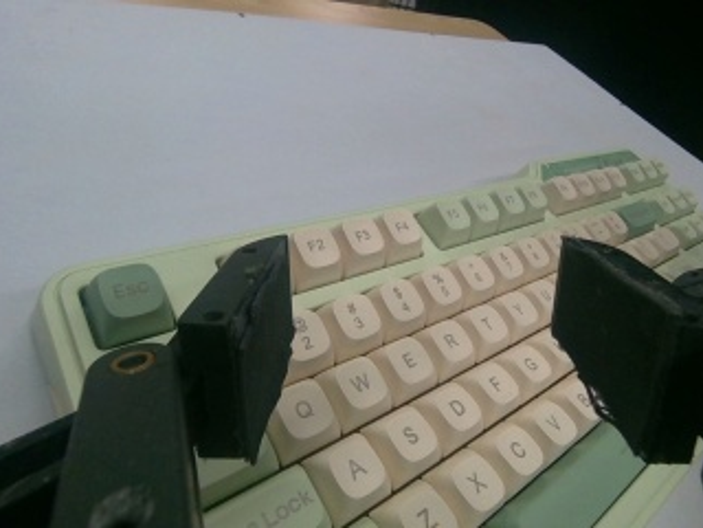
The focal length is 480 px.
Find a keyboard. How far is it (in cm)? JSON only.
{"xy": [436, 430], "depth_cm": 13.7}
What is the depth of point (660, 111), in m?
0.822
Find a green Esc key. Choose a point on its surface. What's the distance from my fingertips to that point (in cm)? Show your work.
Where the fingertips would meet: at (418, 272), depth: about 11.2 cm
Green Esc key: at (124, 298), depth: about 11.9 cm
Forward = object depth - fingertip depth = 11.9 - 11.2 = 0.7 cm
Right of the fingertips: about -7.3 cm
Down from the fingertips: about 0.6 cm
Distance = sqrt(forward^2 + right^2 + down^2) = sqrt(0.7^2 + (-7.3)^2 + 0.6^2) = 7.4 cm
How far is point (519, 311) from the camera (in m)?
0.178
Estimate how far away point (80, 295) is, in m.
0.125
